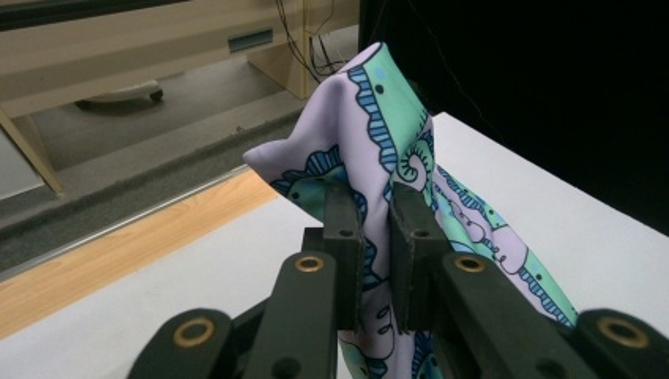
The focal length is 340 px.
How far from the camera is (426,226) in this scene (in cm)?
8.3

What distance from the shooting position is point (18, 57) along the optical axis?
1.01 m

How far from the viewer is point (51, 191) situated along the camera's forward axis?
1.25 metres

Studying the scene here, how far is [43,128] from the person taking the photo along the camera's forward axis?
153.0 cm

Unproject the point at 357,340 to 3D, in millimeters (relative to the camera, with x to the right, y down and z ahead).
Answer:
(7, 44, 100)

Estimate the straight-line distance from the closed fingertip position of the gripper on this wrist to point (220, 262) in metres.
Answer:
0.35

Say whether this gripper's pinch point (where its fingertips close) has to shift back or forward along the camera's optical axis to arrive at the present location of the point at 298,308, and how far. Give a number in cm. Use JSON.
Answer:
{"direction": "back", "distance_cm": 5.3}

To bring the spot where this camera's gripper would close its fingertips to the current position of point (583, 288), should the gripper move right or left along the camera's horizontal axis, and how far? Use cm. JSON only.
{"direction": "right", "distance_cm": 30.1}

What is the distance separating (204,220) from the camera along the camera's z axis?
49.4 cm

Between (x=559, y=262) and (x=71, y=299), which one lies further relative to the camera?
(x=559, y=262)

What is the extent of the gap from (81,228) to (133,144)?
457 mm

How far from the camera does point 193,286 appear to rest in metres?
0.40

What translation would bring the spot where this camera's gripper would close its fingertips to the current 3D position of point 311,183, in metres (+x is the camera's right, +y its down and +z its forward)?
(-0.018, -0.010, 0.010)

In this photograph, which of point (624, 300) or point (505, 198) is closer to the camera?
point (624, 300)

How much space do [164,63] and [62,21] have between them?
31.8 centimetres

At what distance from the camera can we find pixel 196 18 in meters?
1.26

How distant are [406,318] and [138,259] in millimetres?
457

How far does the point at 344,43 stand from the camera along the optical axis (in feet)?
7.13

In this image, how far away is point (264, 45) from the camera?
1.50 meters

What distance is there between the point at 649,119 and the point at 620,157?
98 millimetres

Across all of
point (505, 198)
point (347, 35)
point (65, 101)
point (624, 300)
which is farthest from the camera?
point (347, 35)

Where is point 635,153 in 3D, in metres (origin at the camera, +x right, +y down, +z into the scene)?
(0.668, -0.080, 0.756)

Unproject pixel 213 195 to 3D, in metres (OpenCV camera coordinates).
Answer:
(-0.187, 0.008, 0.529)

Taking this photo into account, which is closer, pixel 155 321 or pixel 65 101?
pixel 155 321

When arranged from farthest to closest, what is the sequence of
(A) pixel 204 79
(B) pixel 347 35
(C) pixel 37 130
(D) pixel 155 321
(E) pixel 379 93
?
(B) pixel 347 35 → (A) pixel 204 79 → (C) pixel 37 130 → (D) pixel 155 321 → (E) pixel 379 93

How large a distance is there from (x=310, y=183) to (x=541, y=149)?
3.262 feet

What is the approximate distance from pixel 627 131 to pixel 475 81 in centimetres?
40.9
